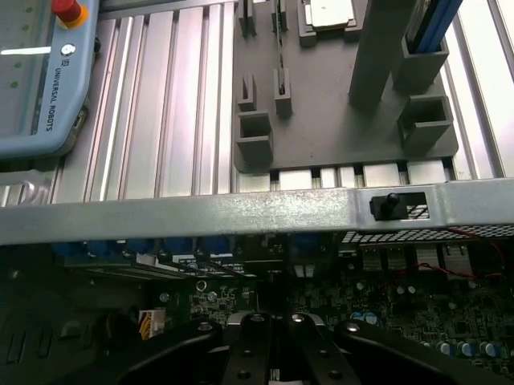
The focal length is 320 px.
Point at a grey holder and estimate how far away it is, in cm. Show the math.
Position in the image: (426, 119)
Endpoints: (397, 125), (450, 125)
Span in the image = 450 - 397 = 53 px
True span ~ 4.7 cm
Depth = focal length * true span / span in the image = 320 * 4.7 / 53 = 28.4 cm
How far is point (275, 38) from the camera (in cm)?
35.6
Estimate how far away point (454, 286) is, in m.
0.235
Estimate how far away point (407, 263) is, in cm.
22.9
